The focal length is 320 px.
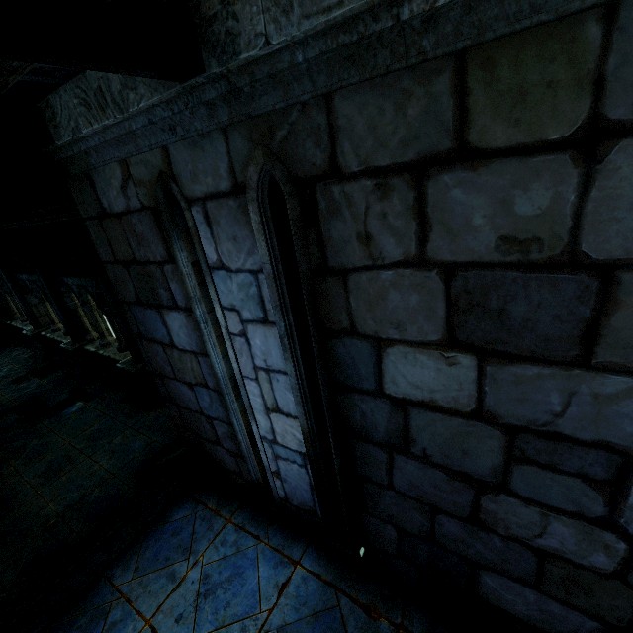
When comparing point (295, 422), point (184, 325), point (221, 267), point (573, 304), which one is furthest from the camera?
point (184, 325)

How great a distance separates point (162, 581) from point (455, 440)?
3431 mm

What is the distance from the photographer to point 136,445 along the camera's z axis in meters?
6.50

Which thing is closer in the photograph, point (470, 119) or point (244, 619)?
point (470, 119)

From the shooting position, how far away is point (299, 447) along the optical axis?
2.94 meters

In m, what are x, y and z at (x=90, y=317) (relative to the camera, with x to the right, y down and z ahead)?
(-6.19, 0.04, 8.66)

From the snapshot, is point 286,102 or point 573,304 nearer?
point 573,304

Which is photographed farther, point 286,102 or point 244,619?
point 244,619

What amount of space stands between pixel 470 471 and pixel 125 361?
809 cm

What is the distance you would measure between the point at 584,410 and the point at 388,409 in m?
1.03

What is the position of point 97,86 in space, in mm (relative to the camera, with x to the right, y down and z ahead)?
(-1409, -1479, 2035)

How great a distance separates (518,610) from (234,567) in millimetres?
2575

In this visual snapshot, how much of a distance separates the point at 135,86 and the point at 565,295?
2528mm

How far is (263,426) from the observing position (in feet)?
10.1

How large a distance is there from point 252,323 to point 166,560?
3.02m

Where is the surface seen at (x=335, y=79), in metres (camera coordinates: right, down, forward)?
(0.09, -1.06, 1.42)

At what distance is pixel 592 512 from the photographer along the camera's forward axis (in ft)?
5.53

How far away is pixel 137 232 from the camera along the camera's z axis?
2.78 meters

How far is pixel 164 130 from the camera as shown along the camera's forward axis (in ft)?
6.80

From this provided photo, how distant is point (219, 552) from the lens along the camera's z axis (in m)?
3.46

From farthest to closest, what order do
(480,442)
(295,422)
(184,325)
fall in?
(184,325) → (295,422) → (480,442)

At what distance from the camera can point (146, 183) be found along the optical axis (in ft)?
7.98

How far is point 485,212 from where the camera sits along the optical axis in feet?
4.44
